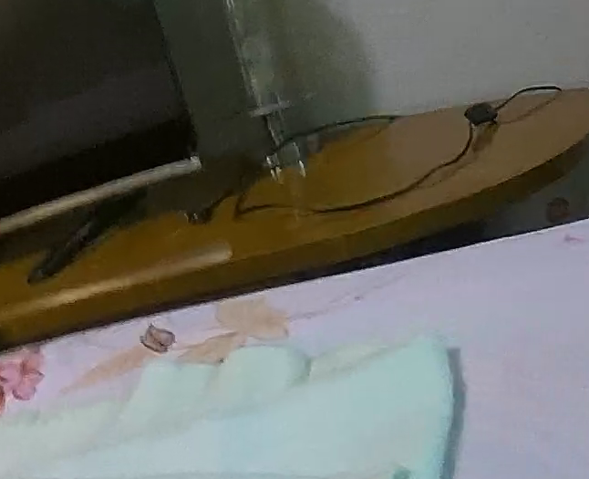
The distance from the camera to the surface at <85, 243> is 0.824 meters.
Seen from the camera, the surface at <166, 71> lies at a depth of 0.766 meters.
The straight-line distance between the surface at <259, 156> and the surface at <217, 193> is 0.109 meters.
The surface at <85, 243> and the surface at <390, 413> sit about 0.668 meters from each other.
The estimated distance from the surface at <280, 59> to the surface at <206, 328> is 0.624 meters.
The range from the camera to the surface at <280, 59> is 0.894 meters.
